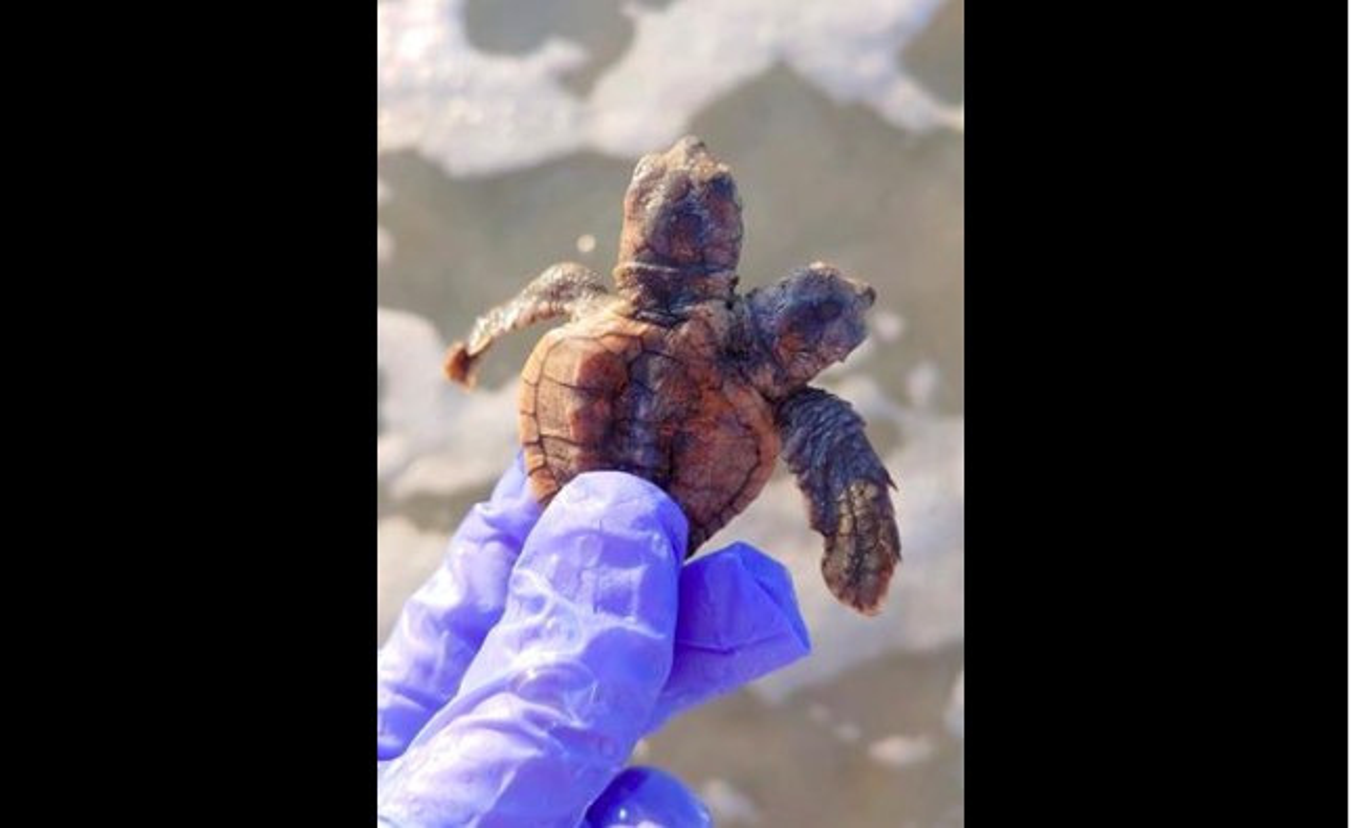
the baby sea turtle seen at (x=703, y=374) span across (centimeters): 6
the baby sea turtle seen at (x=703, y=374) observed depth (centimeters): 19
